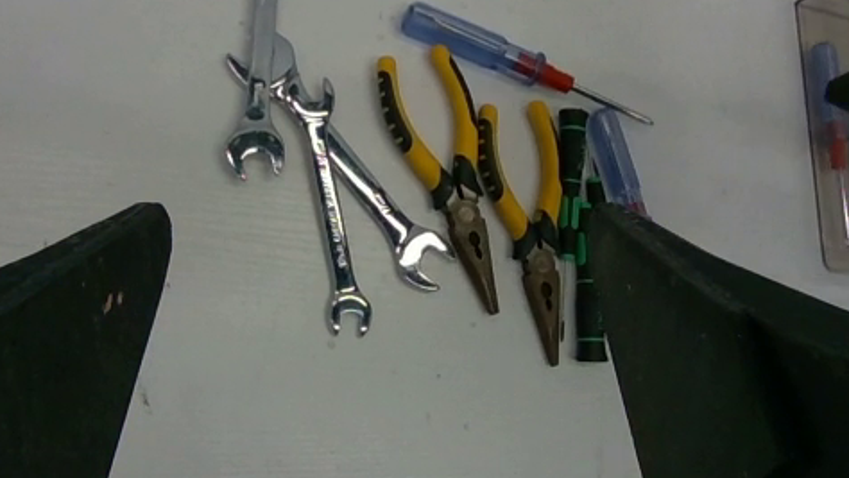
Prompt: How far does the TCP still need to travel forward to reach the level of the pliers seen at (457,188)?
Response: About 15.8cm.

Prompt: Where does the pliers seen at (457,188) sit, left or right, with respect to the gripper?
Response: Right.

